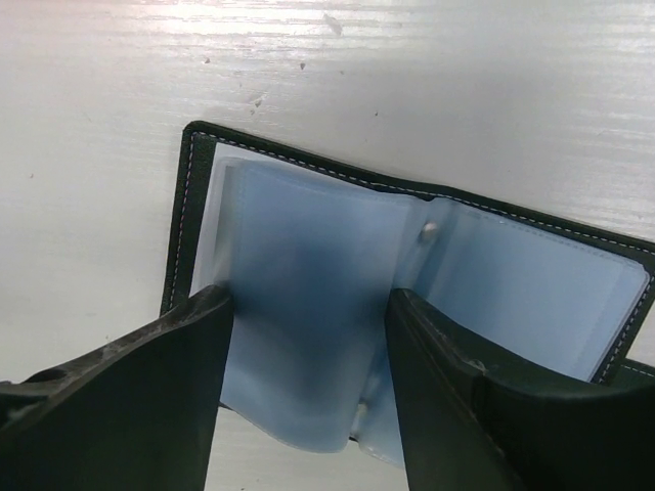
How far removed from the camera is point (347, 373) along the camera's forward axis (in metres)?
0.144

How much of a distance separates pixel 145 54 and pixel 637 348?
19.2cm

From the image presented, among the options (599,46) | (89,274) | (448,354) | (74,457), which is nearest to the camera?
(74,457)

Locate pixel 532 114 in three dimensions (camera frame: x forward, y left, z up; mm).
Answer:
(134, -62, 40)

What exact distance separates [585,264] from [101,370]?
14.4cm

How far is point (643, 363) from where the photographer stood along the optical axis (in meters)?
0.161

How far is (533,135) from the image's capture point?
0.446ft

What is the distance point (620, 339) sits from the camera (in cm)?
15.8

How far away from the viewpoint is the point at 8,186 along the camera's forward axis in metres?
0.146

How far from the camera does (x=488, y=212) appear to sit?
0.143 m

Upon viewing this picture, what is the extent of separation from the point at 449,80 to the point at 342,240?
0.057 metres

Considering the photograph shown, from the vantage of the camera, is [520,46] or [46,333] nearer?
[520,46]

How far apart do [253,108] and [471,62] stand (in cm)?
6.6

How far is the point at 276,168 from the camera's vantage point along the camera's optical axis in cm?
13.5

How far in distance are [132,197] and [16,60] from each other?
2.09 inches

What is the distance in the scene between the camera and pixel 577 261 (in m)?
0.146

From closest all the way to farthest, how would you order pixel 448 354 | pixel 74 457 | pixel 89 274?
1. pixel 74 457
2. pixel 448 354
3. pixel 89 274

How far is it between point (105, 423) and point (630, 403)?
6.3 cm

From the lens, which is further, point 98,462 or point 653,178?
point 653,178

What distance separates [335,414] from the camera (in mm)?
149

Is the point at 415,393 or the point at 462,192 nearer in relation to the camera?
the point at 415,393

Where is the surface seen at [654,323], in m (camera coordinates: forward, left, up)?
(0.156, -0.114, -0.027)

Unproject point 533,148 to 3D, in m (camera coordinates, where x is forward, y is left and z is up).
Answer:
(0.137, -0.064, 0.030)
